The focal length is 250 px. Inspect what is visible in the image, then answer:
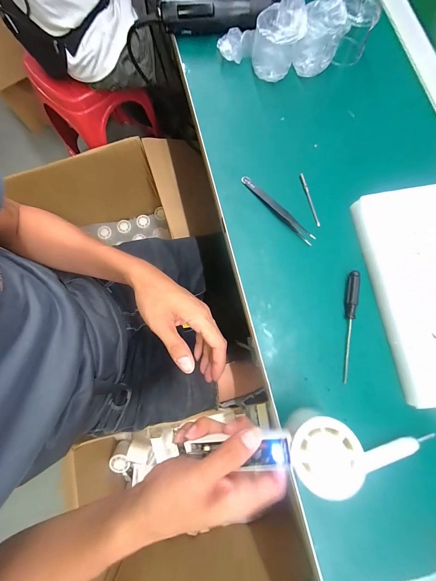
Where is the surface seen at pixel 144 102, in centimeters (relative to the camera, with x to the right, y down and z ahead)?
(-25.6, -65.5, 86.3)

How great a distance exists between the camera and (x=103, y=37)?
608 millimetres

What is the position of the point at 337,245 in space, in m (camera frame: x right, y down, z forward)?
(0.156, -0.058, 0.324)

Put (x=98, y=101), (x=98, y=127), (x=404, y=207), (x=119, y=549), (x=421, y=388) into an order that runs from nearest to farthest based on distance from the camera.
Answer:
(x=119, y=549)
(x=421, y=388)
(x=404, y=207)
(x=98, y=101)
(x=98, y=127)

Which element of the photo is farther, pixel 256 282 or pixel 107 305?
pixel 107 305

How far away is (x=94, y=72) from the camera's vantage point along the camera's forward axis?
25.86 inches

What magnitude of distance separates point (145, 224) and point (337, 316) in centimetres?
93.8

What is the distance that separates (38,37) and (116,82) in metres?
0.191

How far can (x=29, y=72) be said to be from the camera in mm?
770

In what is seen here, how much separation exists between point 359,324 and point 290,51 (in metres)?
0.382

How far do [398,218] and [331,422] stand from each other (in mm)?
257

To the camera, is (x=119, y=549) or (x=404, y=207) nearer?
(x=119, y=549)

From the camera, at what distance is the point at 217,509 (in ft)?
0.669

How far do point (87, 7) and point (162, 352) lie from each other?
2.580ft

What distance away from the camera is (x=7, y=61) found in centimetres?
88.9

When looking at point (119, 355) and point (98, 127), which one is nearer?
point (119, 355)

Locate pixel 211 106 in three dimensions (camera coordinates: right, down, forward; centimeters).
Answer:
(-1.1, -31.0, 41.6)

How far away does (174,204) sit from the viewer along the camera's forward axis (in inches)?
27.84

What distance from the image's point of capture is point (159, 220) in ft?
3.449

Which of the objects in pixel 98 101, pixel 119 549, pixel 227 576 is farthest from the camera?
pixel 98 101

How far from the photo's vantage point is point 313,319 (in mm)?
306

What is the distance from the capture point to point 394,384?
28.7 cm

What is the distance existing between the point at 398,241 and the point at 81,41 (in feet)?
2.730
